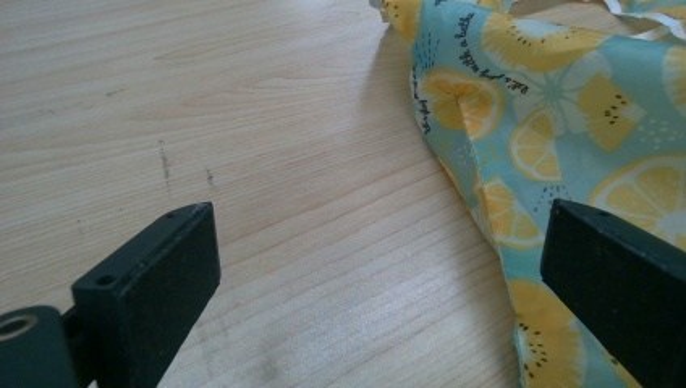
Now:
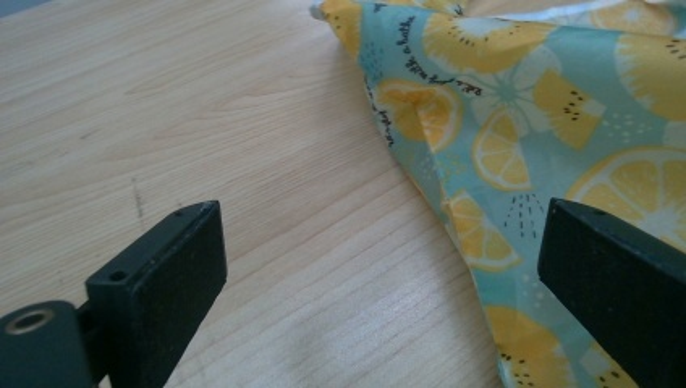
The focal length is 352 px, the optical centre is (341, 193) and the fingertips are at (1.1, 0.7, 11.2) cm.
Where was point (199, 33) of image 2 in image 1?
[234, 12]
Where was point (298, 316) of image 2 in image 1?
[324, 288]
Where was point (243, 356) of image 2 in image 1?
[267, 321]
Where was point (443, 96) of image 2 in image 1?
[488, 91]
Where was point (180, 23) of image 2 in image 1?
[215, 0]
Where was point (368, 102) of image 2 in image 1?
[408, 92]
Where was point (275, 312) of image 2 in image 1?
[301, 283]
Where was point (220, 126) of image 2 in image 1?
[252, 102]
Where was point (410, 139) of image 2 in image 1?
[448, 128]
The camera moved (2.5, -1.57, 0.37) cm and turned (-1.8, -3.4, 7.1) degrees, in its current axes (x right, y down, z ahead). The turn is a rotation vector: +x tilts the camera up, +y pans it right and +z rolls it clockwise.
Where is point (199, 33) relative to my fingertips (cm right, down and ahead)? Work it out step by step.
Same point in image 1: (234, 12)
Lens distortion: small
Without the rotation = (234, 12) rotated by (1.8, 3.4, -7.1) degrees = (233, 15)
Parallax in x = 233 - 199 = 34 px
Pixels from centre = 233 - 341 = -108 px
Depth = (focal length * move right - pixels from centre * move ahead) / parallax = (352 * 2.5 - (-108) * 0.37) / 34 = (880 - (-39.96)) / 34 = 919.96 / 34 = 27.1 cm
Right of the camera: about -11.0 cm
Down from the camera: about -12.5 cm
Offset = (right, down, depth) - fingertips = (-11.0, -12.5, 27.1) - (1.1, 0.7, 11.2) = (-12.1, -13.2, 15.9) cm
Would the fingertips close on that exact spot? no
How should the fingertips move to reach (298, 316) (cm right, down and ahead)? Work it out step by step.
Same point in image 1: (324, 288)
Lens distortion: small
Without the rotation = (324, 288) rotated by (1.8, 3.4, -7.1) degrees = (356, 276)
Parallax in x = 356 - 298 = 58 px
Pixels from centre = 356 - 341 = 15 px
Depth = (focal length * move right - pixels from centre * move ahead) / parallax = (352 * 2.5 - 15 * 0.37) / 58 = (880 - 5.55) / 58 = 874.45 / 58 = 15.1 cm
Right of the camera = (x - centre x) * depth / focal length = (298 - 341) * 15.1 / 352 = -1.8 cm
Down from the camera = (y - centre y) * depth / focal length = (316 - 193) * 15.1 / 352 = 5.3 cm
Offset = (right, down, depth) - fingertips = (-1.8, 5.3, 15.1) - (1.1, 0.7, 11.2) = (-2.9, 4.6, 3.9) cm
Would the fingertips close on that exact spot? no
